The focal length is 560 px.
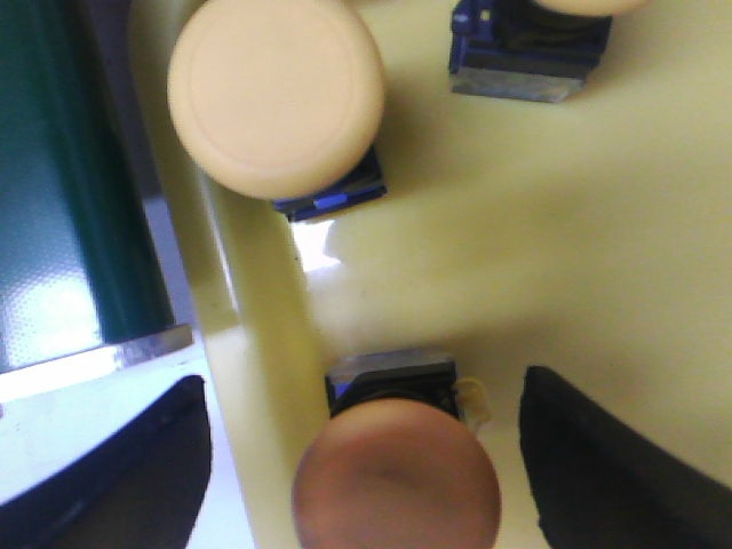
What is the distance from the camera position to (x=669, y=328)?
0.172 m

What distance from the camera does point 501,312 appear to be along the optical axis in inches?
6.85

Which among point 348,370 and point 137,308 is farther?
point 348,370

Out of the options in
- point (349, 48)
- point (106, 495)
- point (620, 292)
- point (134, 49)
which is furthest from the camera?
point (620, 292)

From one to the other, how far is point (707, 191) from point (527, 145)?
0.055 meters

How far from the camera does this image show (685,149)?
6.74 inches

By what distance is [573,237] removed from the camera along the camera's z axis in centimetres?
17.3

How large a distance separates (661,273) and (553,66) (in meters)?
0.074

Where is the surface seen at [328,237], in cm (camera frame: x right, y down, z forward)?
(-1.1, -0.8, 17.5)

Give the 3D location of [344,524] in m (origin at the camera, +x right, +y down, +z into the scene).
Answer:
(-0.003, 0.046, 0.100)

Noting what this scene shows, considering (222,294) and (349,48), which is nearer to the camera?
(349,48)

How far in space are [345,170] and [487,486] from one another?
0.202ft

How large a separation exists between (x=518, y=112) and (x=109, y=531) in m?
0.151

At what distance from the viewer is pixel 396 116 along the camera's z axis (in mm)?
174

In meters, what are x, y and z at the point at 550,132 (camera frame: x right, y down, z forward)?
(0.057, -0.039, 0.173)

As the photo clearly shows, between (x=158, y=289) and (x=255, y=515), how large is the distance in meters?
0.071

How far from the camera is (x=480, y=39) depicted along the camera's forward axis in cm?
14.0

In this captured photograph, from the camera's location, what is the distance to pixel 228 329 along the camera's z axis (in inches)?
5.82

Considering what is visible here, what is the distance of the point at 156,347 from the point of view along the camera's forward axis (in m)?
0.112

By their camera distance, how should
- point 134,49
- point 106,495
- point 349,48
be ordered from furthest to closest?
1. point 134,49
2. point 349,48
3. point 106,495

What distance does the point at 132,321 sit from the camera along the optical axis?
0.360 ft

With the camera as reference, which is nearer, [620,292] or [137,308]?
[137,308]

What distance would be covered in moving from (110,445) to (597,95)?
160mm
